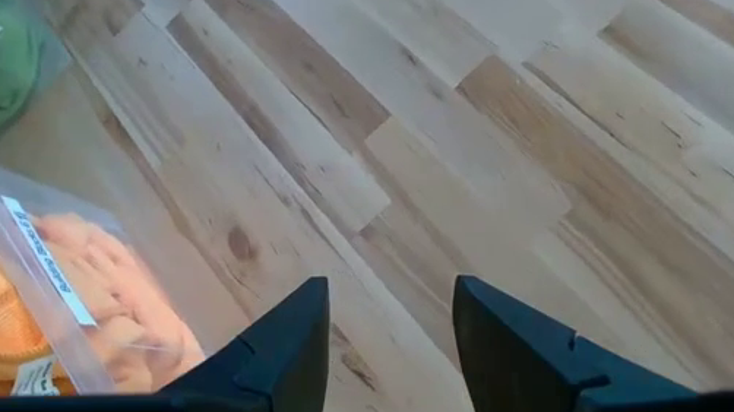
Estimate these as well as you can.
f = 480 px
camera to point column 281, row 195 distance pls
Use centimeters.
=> 36.7 centimeters, roughly.
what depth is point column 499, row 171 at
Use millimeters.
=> Close to 326 millimeters.
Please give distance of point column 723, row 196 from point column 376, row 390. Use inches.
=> I get 9.6 inches.
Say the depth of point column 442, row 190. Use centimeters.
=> 33.3 centimeters or so.
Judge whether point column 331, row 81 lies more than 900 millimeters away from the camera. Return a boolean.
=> False
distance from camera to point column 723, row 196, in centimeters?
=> I'd estimate 28.6 centimeters.
